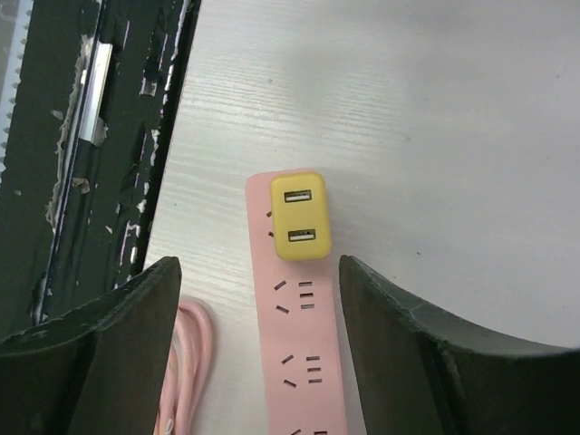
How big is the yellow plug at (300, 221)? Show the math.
Physical span ≈ 3.9 cm
Edge pixels: (296, 173), (304, 259)
Apparent span = √((304 - 296)² + (259 - 173)²) = 86 px
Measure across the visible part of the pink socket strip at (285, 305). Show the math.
Physical span ≈ 4.3 cm
Edge pixels: (257, 308), (334, 301)
Apparent span = √((334 - 257)² + (308 - 301)²) = 77 px
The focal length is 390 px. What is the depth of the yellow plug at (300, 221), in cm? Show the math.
Distance from the camera = focal length × physical span / apparent span = 390 × 3.9 / 86 = 17.7 cm
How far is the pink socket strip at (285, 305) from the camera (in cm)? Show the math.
Distance from the camera = focal length × physical span / apparent span = 390 × 4.3 / 77 = 21.8 cm
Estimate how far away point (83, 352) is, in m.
0.071
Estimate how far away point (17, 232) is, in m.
0.278
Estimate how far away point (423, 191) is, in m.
0.238
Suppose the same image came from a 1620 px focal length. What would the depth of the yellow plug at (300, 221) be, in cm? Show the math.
Distance from the camera = focal length × physical span / apparent span = 1620 × 3.9 / 86 = 73.5 cm
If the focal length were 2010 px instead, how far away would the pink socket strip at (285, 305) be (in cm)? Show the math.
Distance from the camera = focal length × physical span / apparent span = 2010 × 4.3 / 77 = 112.2 cm
